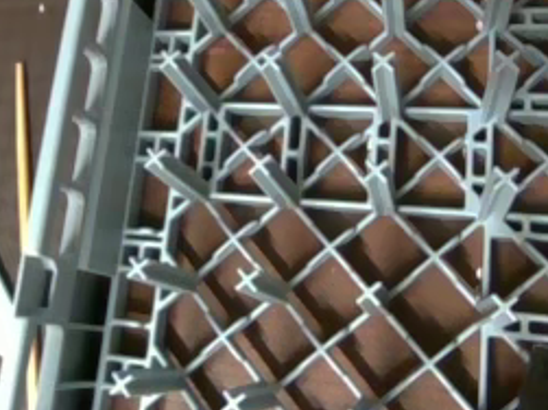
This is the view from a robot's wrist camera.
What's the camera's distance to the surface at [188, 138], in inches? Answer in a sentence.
Measured from the camera, the surface at [188, 138] is 16.8 inches away.

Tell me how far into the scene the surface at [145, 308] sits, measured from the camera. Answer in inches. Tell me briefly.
The surface at [145, 308] sits 16.4 inches from the camera.

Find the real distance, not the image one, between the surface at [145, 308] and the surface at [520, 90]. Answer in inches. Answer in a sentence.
The vector from the surface at [145, 308] to the surface at [520, 90] has a length of 9.5 inches.

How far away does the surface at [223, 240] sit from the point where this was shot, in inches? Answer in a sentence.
The range from the camera to the surface at [223, 240] is 16.3 inches.

